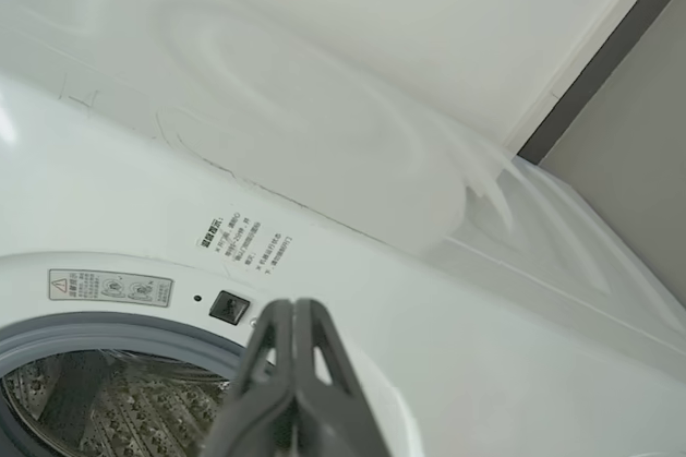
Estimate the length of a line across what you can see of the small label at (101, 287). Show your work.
Real span ~ 8.3 cm
Opposite edges: (48, 284), (170, 291)
Apparent span = sqrt((170 - 48)**2 + (291 - 284)**2) = 122 px
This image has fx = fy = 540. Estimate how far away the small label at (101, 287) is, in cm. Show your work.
Depth = focal length * real span / apparent span = 540 * 8.3 / 122 = 36.7 cm
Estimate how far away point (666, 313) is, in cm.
53.6
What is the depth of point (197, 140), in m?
0.308
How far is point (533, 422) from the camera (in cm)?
41.5
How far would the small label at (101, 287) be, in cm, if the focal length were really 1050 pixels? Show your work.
Depth = focal length * real span / apparent span = 1050 * 8.3 / 122 = 71.4 cm
